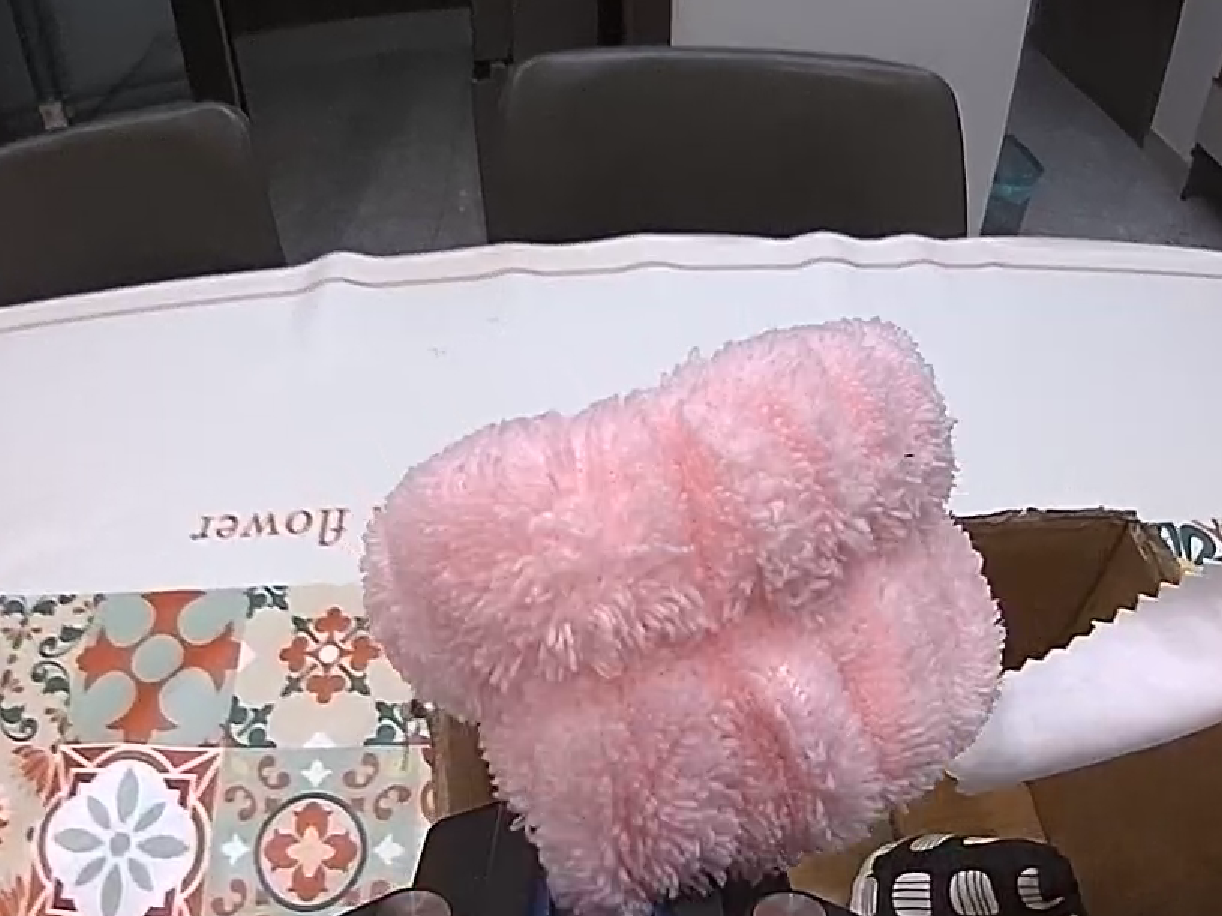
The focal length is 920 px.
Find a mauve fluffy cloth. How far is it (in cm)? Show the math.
Pixel: (703, 607)
Endpoints: (618, 399), (777, 868)
Span in the image = sqrt((777 - 618)**2 + (868 - 399)**2) = 495 px
Physical span ~ 4.6 cm
Distance = focal length * physical span / span in the image = 920 * 4.6 / 495 = 8.5 cm
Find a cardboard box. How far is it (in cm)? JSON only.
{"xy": [1188, 844], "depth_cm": 24.8}
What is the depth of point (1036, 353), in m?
0.578
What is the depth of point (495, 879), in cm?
8.3
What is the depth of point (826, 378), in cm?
8.5
